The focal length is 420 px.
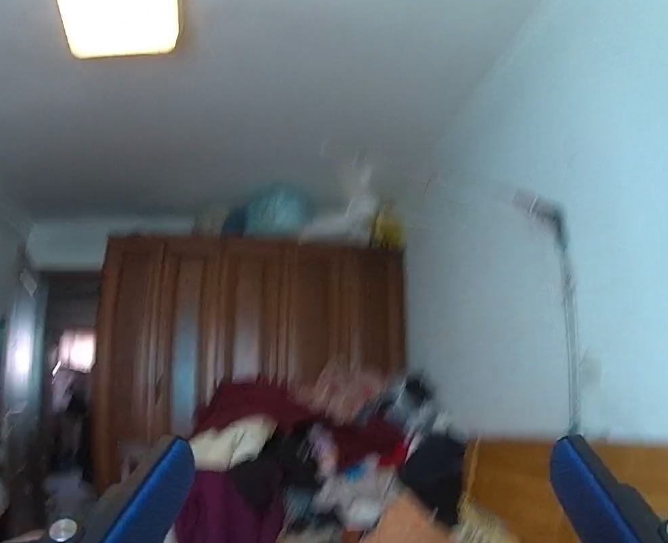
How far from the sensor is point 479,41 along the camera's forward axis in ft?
5.073

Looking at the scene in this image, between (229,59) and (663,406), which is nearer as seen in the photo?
(663,406)

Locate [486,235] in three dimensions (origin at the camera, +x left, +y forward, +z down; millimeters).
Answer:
(-659, 1719, -169)

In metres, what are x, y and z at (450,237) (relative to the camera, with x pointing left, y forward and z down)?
(-0.594, 2.080, -0.184)

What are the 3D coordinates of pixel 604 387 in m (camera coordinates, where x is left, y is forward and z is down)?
(-0.745, 0.931, 0.299)

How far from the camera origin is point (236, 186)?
108.12 inches

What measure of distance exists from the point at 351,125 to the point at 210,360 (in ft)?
5.144

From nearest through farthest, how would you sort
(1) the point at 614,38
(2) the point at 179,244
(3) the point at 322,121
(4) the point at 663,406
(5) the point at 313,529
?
(4) the point at 663,406 < (1) the point at 614,38 < (5) the point at 313,529 < (3) the point at 322,121 < (2) the point at 179,244

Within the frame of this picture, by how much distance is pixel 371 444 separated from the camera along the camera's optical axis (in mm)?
1851

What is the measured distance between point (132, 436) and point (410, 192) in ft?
7.697

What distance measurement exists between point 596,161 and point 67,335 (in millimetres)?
3764

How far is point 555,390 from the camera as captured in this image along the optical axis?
1145 mm

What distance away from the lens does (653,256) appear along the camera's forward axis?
0.814 metres

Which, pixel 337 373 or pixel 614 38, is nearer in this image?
pixel 614 38

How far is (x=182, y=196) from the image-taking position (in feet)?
9.198

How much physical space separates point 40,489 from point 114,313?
64.07 inches

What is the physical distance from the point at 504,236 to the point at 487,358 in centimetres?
50.9

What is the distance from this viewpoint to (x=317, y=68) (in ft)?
5.818

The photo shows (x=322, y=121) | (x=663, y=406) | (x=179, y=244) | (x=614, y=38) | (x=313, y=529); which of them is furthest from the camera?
(x=179, y=244)

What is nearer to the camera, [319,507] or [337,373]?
[319,507]

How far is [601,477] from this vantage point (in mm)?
73

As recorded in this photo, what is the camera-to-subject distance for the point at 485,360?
1611 mm

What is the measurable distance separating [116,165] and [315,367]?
1817 mm
